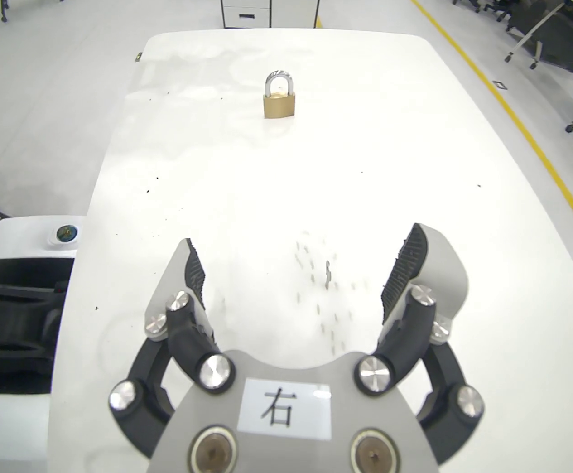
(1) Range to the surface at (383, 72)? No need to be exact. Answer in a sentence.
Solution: The camera depth at the surface at (383, 72) is 363 mm.
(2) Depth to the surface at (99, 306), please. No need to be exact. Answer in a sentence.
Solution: Seen from the camera, the surface at (99, 306) lies at a depth of 209 mm.
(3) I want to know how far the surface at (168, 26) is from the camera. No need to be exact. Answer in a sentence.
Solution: From the lens, the surface at (168, 26) is about 1742 mm away.
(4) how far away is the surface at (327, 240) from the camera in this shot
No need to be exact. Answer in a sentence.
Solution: From where the picture was taken, the surface at (327, 240) is about 236 mm away.
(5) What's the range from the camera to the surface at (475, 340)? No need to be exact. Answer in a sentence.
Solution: Along the camera's viewing axis, the surface at (475, 340) is 202 mm out.
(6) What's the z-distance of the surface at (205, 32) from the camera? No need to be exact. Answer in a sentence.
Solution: From the lens, the surface at (205, 32) is about 414 mm away.
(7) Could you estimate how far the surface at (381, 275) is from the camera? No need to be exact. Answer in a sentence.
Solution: The camera depth at the surface at (381, 275) is 222 mm.
